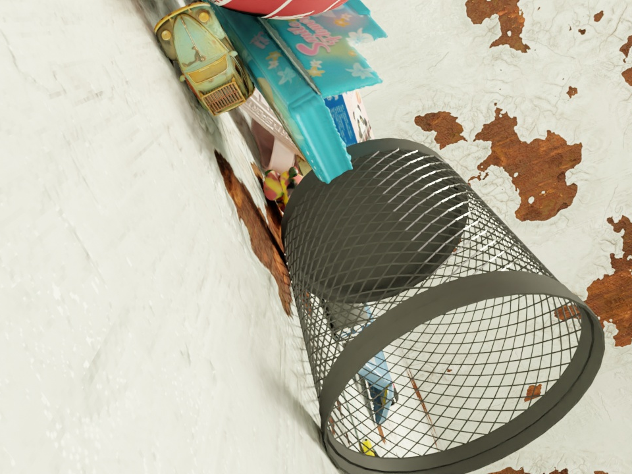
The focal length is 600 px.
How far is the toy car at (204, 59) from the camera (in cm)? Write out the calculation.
Opposite edges: (176, 10), (232, 109)
True size ≈ 8.7 cm
Size in pixels = √((232 − 176)² + (109 − 10)²) = 114 px
Depth = focal length × true size ÷ size in pixels = 600 × 8.7 ÷ 114 = 45.8 cm
